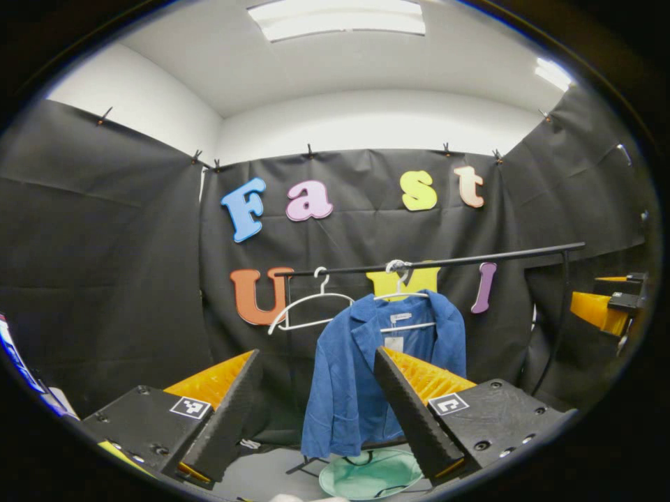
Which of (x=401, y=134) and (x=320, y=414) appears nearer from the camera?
(x=320, y=414)

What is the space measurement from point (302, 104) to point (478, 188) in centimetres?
184.3

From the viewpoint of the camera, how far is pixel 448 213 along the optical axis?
0.976 meters

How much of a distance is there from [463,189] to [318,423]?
1.243 meters

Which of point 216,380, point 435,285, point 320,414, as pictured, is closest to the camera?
point 216,380

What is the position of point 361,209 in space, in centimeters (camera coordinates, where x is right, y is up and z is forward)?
(12.6, 22.4, 104.1)

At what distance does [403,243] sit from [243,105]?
2165 mm

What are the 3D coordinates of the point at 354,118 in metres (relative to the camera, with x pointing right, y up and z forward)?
(0.199, 1.330, 1.653)

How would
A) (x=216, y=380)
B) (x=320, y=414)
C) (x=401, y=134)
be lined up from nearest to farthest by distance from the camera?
(x=216, y=380) → (x=320, y=414) → (x=401, y=134)

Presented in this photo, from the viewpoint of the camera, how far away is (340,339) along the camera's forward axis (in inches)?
18.71

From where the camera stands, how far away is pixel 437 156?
3.406ft

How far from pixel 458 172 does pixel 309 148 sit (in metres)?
0.820

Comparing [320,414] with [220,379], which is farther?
[320,414]

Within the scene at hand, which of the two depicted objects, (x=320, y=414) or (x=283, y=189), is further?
(x=283, y=189)

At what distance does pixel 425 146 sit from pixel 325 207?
2.498 ft

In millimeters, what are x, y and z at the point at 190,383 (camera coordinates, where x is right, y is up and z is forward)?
(-77, -82, 81)

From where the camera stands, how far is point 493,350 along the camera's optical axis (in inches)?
30.13

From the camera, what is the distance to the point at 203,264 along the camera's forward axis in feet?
3.062

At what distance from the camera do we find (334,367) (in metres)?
0.469

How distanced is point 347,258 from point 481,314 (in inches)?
27.76

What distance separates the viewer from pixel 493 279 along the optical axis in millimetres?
840

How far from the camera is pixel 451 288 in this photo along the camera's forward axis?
0.903 metres

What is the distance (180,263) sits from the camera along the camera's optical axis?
0.803 meters
